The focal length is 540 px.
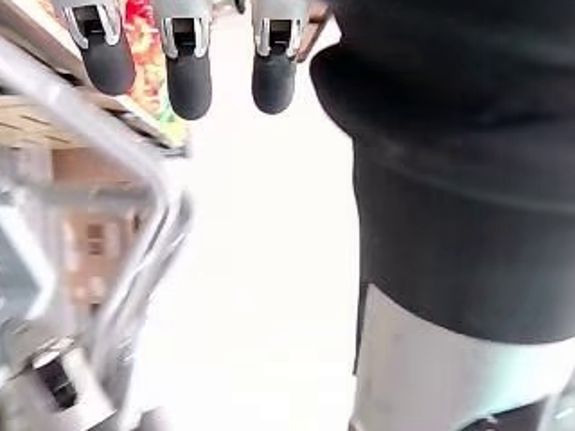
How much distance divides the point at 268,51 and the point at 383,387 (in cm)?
10.5

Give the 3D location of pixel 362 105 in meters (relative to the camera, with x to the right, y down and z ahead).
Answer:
(0.009, -0.014, 0.069)

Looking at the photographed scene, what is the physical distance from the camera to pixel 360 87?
0.069 metres

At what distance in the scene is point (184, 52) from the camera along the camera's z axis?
172 millimetres

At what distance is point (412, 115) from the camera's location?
6.6cm

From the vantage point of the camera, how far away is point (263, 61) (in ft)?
0.544

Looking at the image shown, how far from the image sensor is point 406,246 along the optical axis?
79mm

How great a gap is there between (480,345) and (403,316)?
1.2 cm

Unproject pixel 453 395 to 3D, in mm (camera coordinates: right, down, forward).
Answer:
(26, 28, 86)

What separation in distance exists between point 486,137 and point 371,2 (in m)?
0.020

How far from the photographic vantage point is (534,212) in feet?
0.220

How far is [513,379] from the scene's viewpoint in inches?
3.26

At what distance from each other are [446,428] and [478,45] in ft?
0.200

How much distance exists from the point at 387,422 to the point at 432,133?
55mm

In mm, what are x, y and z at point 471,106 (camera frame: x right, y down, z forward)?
(21, -12, 63)

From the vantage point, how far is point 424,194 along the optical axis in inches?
2.86

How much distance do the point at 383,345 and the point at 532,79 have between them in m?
0.049

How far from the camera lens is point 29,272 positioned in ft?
0.950
